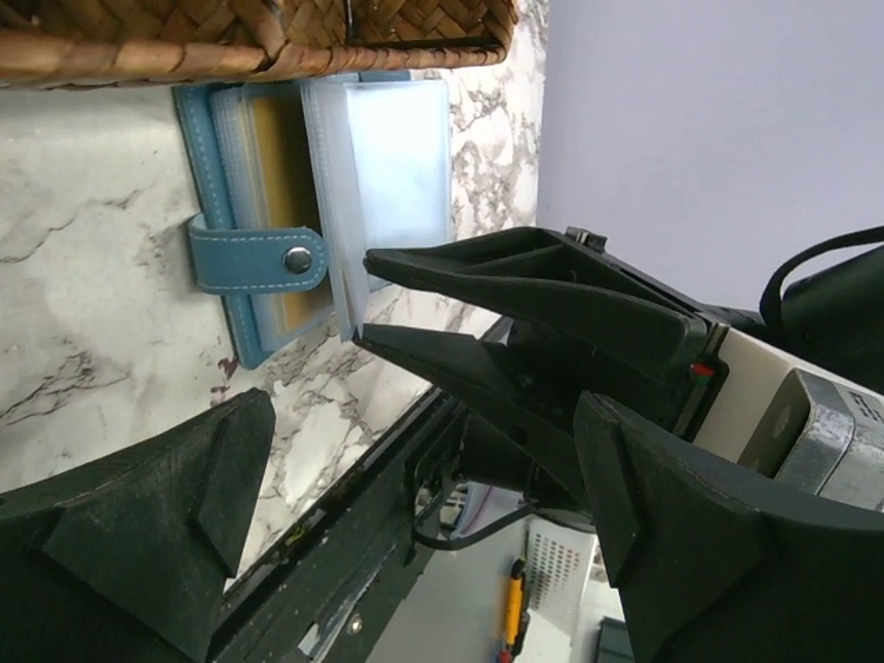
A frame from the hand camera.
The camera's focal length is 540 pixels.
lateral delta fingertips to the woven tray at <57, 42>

The left-right offset of the woven tray at <57, 42> with respect to the end effector is 4.1 centimetres to the left.

